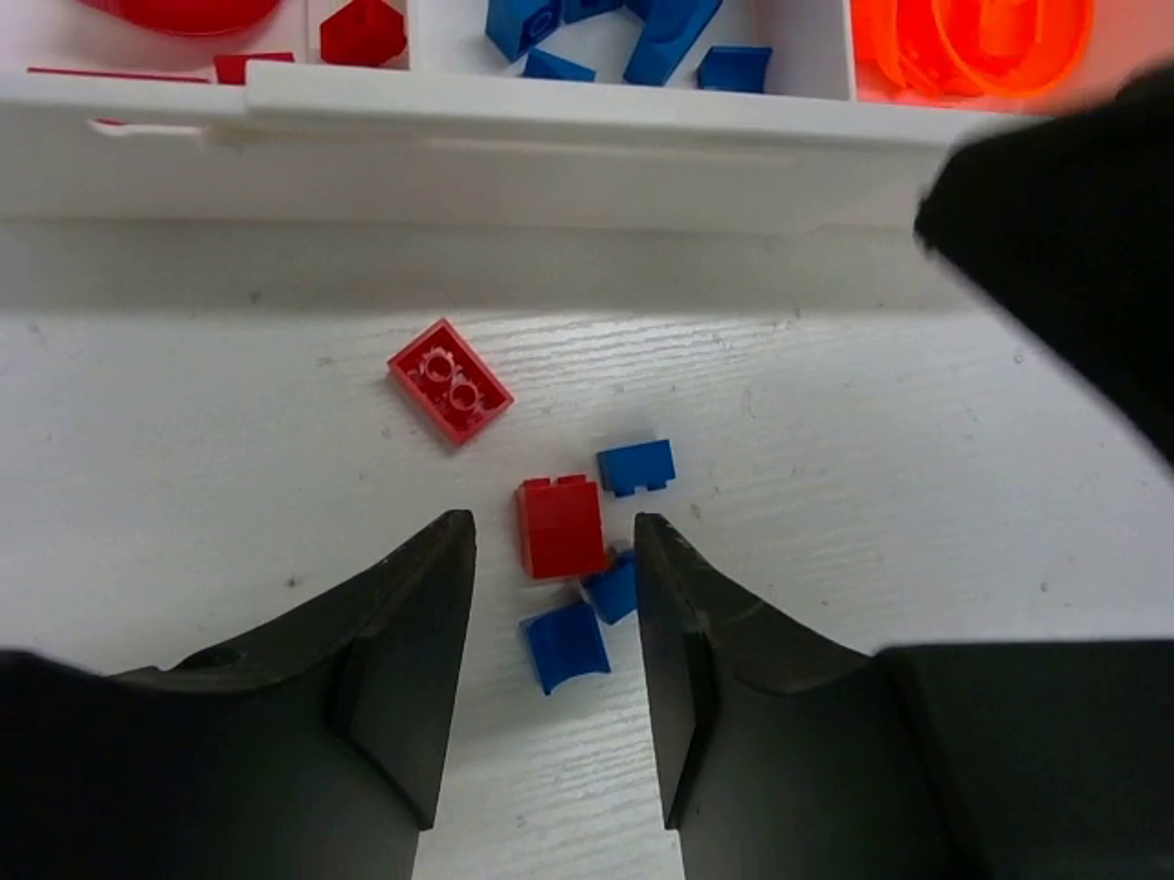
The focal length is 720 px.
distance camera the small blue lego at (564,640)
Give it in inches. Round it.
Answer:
About 6 in.
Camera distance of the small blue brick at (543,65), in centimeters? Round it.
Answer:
I'd estimate 16 cm.
